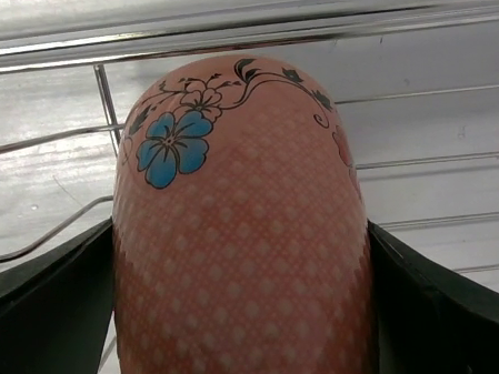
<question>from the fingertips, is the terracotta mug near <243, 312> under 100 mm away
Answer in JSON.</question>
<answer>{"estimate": true}</answer>
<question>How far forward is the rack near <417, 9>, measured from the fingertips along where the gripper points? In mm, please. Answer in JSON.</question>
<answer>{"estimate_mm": 87}</answer>
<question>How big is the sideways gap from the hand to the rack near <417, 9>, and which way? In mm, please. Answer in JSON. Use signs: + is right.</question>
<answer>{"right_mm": 72}</answer>
